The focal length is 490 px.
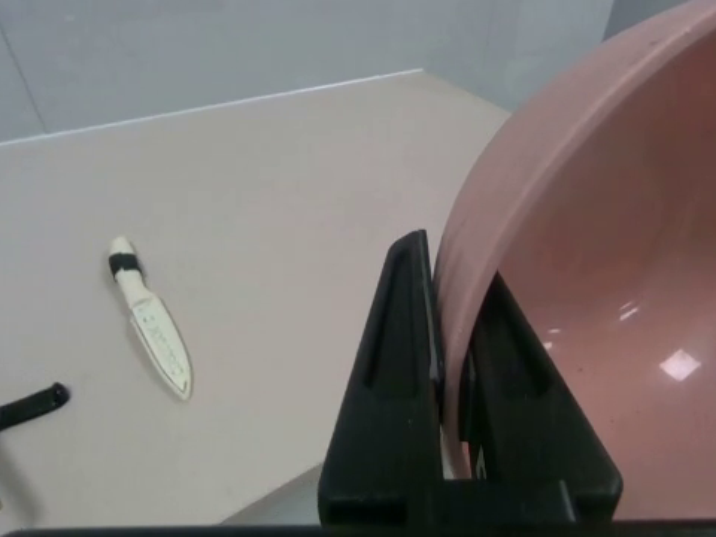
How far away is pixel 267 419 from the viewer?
33.2 centimetres

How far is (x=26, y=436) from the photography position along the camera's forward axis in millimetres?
317

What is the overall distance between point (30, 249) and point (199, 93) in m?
0.372

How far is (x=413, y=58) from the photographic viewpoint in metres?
0.915

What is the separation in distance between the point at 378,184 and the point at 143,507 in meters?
0.445

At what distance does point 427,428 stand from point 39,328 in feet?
1.349

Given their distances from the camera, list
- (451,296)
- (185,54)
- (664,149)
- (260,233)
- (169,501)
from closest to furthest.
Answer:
(451,296), (664,149), (169,501), (260,233), (185,54)

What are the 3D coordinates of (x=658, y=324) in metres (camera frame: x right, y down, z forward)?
(0.096, 0.018, 0.147)

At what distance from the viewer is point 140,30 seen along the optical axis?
661mm

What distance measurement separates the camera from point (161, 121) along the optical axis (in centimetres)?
71.9

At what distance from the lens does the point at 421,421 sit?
0.231 ft

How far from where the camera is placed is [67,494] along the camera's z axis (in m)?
0.288

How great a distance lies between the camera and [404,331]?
87 millimetres

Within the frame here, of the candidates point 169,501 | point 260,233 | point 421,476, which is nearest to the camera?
point 421,476

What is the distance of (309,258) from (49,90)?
435 mm

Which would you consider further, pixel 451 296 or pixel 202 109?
pixel 202 109

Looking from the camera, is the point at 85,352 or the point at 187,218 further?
the point at 187,218

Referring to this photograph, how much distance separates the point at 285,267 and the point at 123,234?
168mm

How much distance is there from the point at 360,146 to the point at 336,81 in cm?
22.3

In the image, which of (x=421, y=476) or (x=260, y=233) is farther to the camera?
(x=260, y=233)

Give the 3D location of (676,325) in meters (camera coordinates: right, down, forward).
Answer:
(0.102, 0.018, 0.146)

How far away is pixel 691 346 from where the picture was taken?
0.476 ft

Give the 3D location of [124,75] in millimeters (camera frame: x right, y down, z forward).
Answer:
(-312, -260, 682)
